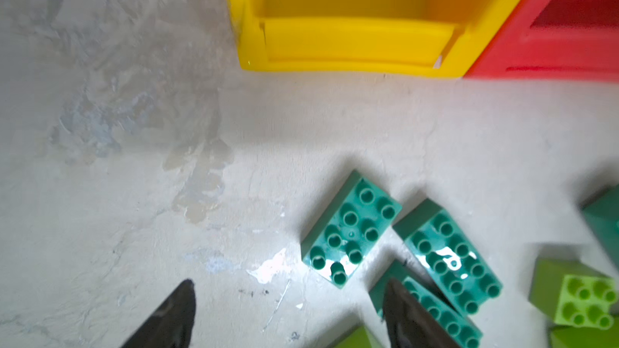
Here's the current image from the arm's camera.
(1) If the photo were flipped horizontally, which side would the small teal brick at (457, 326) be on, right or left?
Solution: Left.
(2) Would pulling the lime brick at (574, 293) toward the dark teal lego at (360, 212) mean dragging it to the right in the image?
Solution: No.
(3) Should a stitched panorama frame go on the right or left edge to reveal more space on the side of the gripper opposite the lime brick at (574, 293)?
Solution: Left.
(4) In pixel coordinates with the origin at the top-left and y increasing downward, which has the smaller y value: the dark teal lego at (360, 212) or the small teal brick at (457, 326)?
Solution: The dark teal lego.
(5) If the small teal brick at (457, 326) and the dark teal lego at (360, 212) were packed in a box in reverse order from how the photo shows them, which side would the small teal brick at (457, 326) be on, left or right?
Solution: Left.
